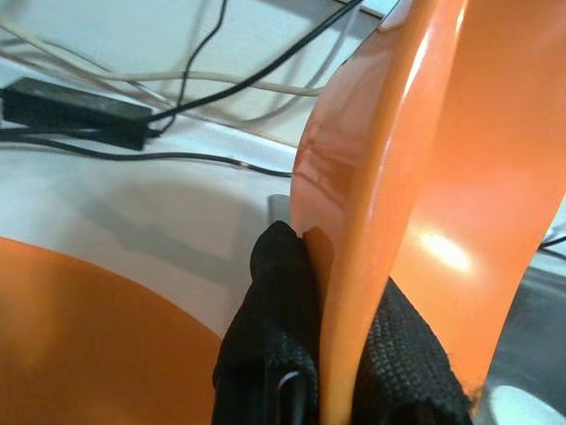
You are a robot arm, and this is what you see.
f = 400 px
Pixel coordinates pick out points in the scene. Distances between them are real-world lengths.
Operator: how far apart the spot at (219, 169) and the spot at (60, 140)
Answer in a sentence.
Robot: Measured point to point, the spot at (219, 169) and the spot at (60, 140) are 6.2 inches apart.
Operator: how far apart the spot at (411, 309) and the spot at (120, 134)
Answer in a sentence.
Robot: Measured point to point, the spot at (411, 309) and the spot at (120, 134) are 15.4 inches apart.
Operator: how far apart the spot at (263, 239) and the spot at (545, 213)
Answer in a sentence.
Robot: Measured point to point, the spot at (263, 239) and the spot at (545, 213) are 6.7 inches apart.
